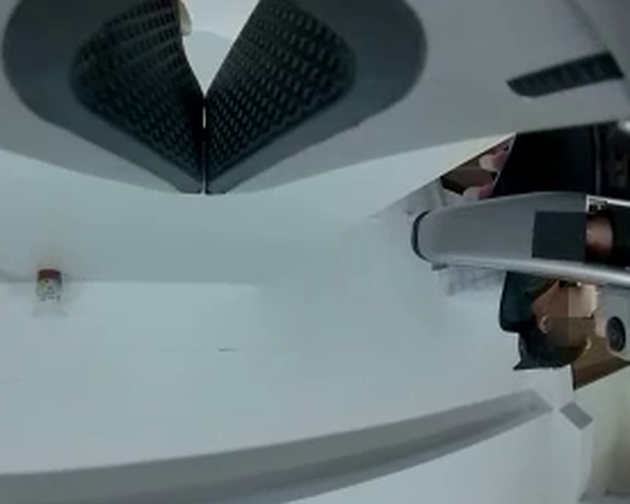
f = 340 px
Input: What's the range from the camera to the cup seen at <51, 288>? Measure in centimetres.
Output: 71.2
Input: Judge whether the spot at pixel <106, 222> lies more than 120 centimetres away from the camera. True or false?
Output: False
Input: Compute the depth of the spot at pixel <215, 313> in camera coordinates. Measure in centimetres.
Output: 107.2
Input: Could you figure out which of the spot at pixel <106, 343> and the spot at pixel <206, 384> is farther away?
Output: spot at pixel <206, 384>
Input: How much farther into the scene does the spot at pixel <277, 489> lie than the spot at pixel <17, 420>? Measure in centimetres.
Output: 35.4
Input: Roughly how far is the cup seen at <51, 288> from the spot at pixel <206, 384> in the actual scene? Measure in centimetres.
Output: 54.5
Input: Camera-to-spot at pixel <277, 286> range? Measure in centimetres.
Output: 124.6
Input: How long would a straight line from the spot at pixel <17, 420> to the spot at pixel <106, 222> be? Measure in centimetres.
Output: 62.5
